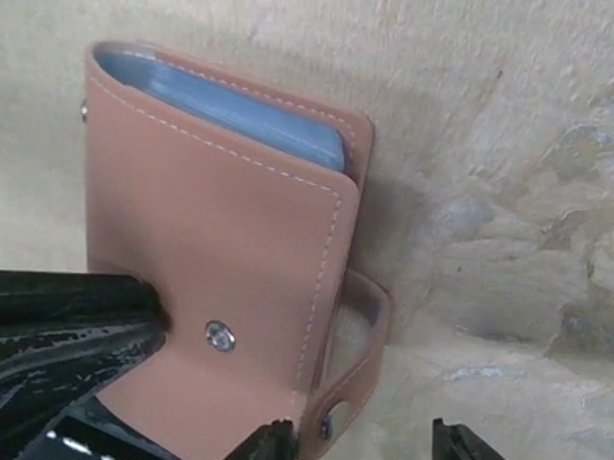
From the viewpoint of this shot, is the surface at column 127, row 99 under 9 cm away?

No.

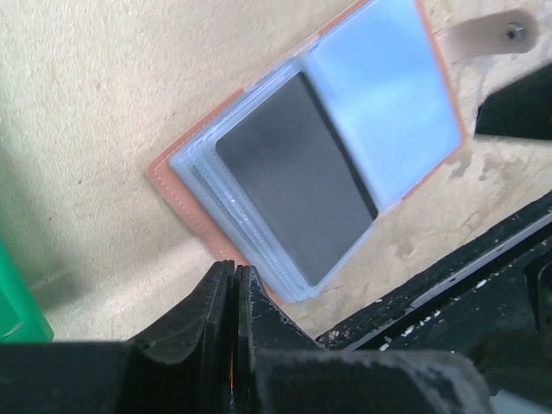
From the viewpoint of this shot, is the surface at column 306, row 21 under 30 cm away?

Yes.

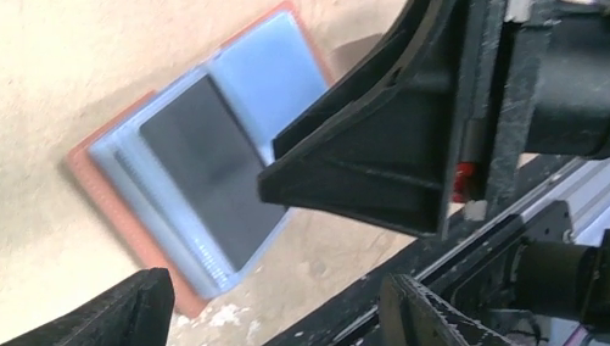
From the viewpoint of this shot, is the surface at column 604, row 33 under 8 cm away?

No.

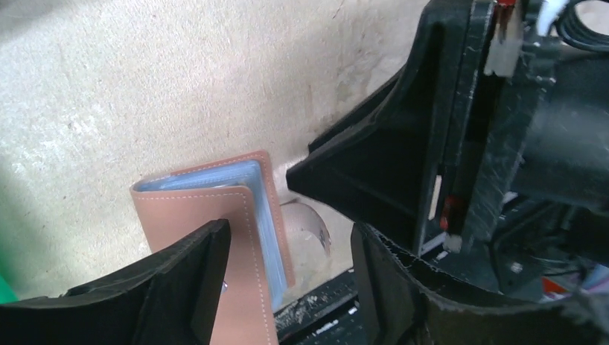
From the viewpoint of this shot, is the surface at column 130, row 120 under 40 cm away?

Yes.

